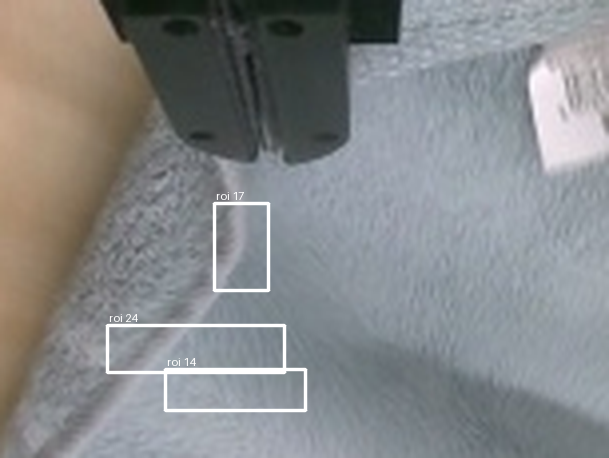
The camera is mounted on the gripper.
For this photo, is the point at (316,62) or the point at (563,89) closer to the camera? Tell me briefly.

That's the point at (316,62).

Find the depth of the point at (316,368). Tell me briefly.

The depth is 7.4 inches.

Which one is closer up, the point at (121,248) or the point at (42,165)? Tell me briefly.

The point at (121,248) is closer to the camera.

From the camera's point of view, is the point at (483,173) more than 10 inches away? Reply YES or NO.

NO

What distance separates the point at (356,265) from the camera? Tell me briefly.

Roughly 7.2 inches.

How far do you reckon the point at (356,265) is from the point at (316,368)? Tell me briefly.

About 1.0 inches apart.

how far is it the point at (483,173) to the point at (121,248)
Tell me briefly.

2.8 inches or so.

